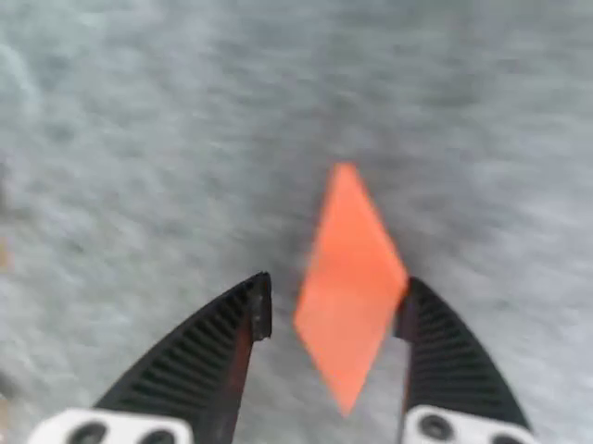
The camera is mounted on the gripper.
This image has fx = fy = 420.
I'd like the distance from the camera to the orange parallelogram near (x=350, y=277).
I'd say 11.8 centimeters.
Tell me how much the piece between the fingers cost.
I can't tell from the photo what that piece cost.
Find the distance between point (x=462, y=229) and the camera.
The depth is 12.5 centimeters.
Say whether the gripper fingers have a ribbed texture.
Yes, the gripper fingers are ribbed.
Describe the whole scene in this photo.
A flat orange diamond-shaped piece sits between two black ribbed gripper fingers, above a blurry, mottled grey surface. The fingers are attached to white parts with dark round fasteners at the bottom of the view. Some small, blurred brownish patches show at the left edge.
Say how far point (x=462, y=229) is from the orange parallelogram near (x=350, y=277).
It comes to 3.7 centimeters.
